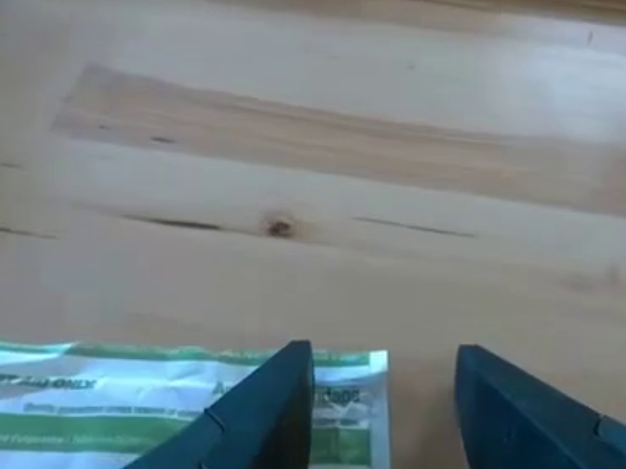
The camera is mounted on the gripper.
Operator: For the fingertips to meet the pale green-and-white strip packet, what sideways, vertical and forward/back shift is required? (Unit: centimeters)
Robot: Left 7.1 centimeters, down 0.5 centimeters, back 0.6 centimeters
